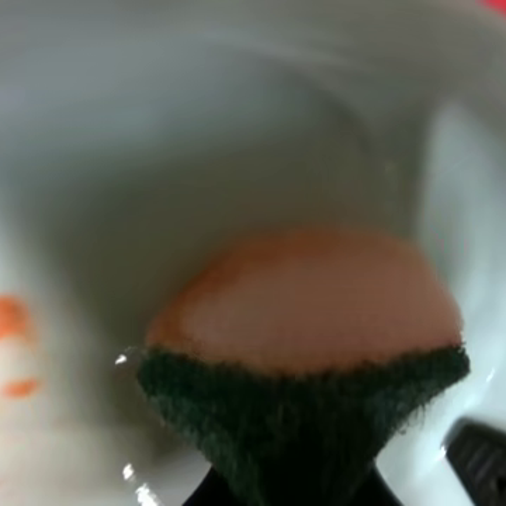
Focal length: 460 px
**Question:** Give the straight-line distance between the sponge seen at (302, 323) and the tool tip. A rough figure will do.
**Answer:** About 0.03 m.

